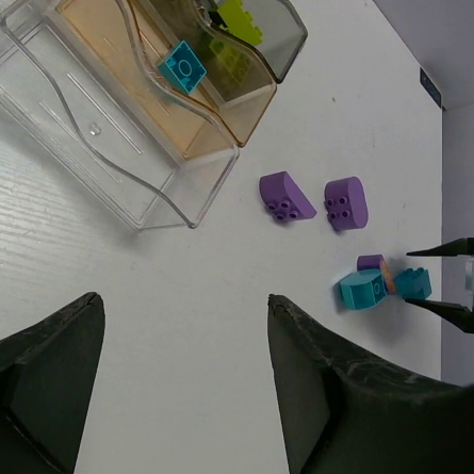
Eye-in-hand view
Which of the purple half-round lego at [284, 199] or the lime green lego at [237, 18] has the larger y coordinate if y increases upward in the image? the lime green lego
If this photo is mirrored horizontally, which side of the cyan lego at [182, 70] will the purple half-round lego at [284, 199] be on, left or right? left
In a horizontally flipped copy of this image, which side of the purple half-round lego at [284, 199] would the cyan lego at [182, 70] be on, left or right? right
